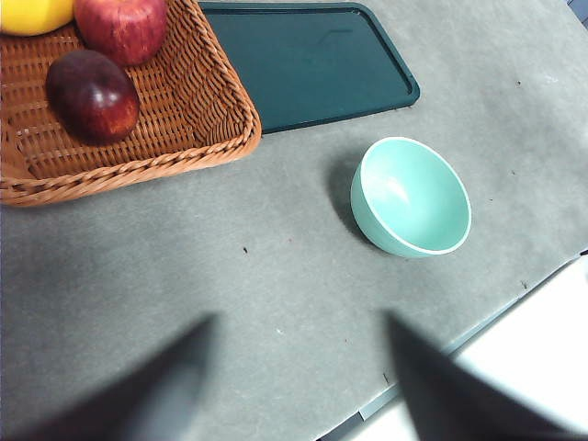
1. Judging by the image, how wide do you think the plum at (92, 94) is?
Probably around 0.055 meters.
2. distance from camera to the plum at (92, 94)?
0.281 meters, roughly.
